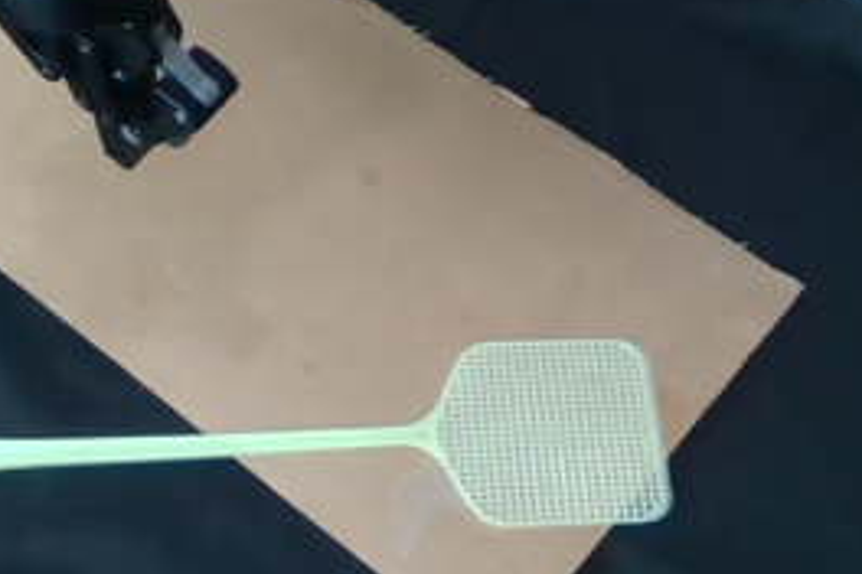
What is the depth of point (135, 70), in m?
0.567
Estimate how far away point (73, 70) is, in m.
0.599
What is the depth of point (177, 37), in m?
0.561
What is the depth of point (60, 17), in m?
0.525
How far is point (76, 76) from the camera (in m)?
0.603
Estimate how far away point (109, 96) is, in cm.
59.2
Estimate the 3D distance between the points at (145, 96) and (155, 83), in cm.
0.9
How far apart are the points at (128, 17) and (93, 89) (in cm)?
6.4
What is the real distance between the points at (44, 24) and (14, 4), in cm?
1.2
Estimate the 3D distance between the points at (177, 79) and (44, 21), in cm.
5.8
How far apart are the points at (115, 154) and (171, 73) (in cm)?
10.2
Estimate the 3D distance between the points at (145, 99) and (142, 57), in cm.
5.9
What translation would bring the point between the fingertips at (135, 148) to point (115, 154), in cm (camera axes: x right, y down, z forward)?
-0.7, 0.4, -0.8
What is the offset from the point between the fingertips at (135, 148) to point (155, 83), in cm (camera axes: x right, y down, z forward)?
1.5, -2.3, -4.5
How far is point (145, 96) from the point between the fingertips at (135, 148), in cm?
5.5
